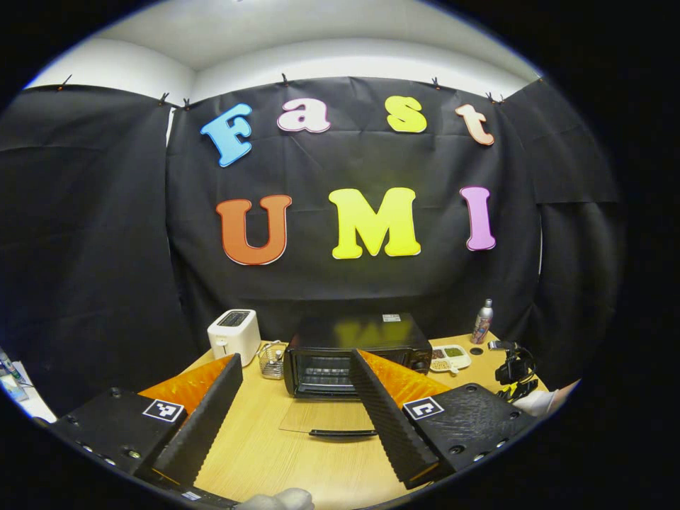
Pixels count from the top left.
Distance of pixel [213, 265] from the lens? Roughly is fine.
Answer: ~787 mm.
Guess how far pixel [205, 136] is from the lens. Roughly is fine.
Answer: ~782 mm.
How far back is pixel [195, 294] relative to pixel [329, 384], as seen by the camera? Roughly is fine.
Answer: ~338 mm.
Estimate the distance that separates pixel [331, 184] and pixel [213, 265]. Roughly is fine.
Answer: ~583 mm.
